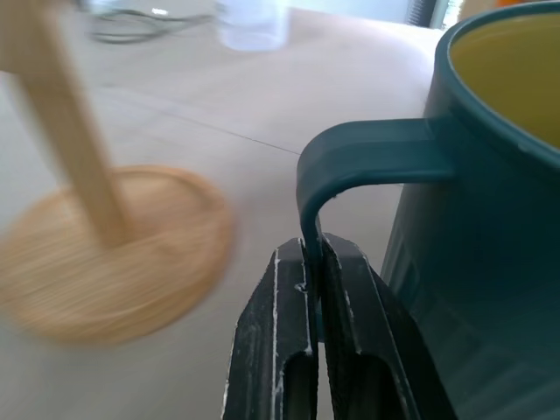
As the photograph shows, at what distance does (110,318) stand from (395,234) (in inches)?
5.38

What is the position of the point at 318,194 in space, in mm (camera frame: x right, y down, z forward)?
(9, -3, 69)

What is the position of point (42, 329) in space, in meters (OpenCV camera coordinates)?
(-0.110, 0.056, 0.161)

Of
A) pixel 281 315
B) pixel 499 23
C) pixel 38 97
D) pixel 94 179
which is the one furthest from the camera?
pixel 94 179

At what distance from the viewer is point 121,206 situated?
0.632 ft

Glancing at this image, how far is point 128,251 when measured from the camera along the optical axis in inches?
7.35

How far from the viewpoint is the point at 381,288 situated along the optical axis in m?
0.068

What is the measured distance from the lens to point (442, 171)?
0.218 feet

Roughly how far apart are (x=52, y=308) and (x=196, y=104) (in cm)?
22.4

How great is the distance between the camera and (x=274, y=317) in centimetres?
6.4

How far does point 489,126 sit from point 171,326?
15.6 cm

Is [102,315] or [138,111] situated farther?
[138,111]

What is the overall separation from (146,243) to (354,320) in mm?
156

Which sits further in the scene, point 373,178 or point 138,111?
point 138,111

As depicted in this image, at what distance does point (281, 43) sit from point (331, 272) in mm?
453

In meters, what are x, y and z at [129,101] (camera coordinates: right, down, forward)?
(-0.139, -0.102, 0.326)

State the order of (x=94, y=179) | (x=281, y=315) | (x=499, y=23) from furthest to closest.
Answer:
(x=94, y=179) → (x=499, y=23) → (x=281, y=315)

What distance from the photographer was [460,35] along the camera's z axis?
7.8 cm

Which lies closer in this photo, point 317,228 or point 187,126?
point 317,228

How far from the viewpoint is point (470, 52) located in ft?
0.278

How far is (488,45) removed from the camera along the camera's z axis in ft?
0.284

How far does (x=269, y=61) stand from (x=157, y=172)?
0.249 meters

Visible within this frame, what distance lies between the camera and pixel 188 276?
179 millimetres
